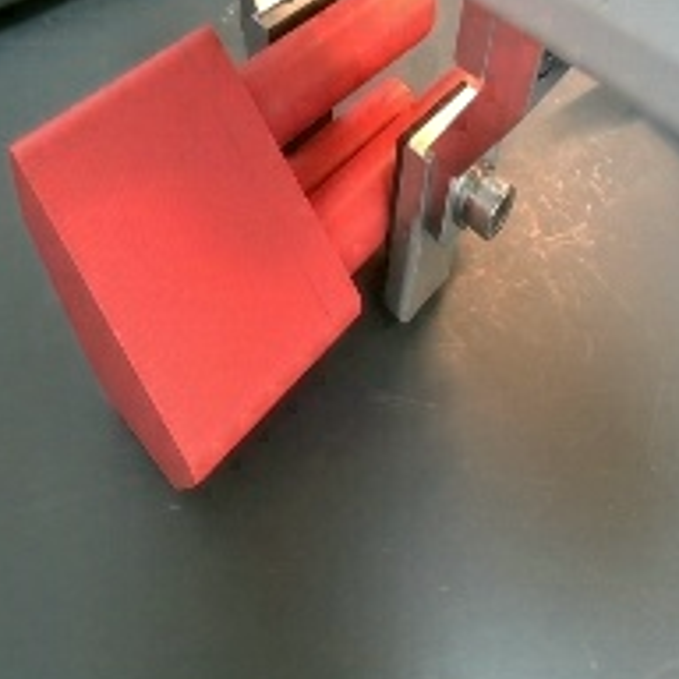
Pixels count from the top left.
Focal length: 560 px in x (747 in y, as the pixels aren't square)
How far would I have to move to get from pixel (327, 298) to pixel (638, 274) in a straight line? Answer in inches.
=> From pixel (327, 298) to pixel (638, 274) it is 3.6 in.
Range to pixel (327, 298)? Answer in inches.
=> In camera coordinates, pixel (327, 298) has a depth of 4.4 in.
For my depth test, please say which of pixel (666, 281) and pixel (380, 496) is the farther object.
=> Between pixel (666, 281) and pixel (380, 496), the more distant from the lens is pixel (666, 281).
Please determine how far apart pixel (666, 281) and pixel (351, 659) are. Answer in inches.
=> The actual distance between pixel (666, 281) and pixel (351, 659) is close to 4.3 in.
